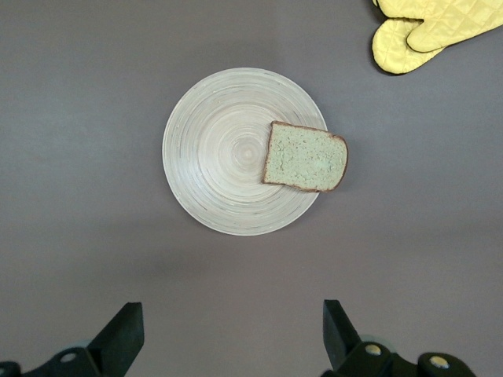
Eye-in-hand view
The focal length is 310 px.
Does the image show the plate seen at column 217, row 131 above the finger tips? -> Yes.
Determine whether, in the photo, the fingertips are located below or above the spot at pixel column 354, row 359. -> In the photo, the fingertips are above the spot at pixel column 354, row 359.
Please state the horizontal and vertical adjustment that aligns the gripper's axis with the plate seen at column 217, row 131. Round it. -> The in-plane displacement from the gripper axis to the plate seen at column 217, row 131 amounts to 0.06 m to the left and 0.14 m up.
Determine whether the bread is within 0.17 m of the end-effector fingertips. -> No
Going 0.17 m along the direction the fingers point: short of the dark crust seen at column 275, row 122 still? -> Yes
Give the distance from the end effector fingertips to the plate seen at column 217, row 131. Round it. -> Measured at the fingertips, my distance to the plate is 0.44 m.
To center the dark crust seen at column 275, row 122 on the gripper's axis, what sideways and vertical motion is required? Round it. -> To line the gripper up with the dark crust seen at column 275, row 122 in its own frame, it should move 0.05 m to the right and 0.15 m up.
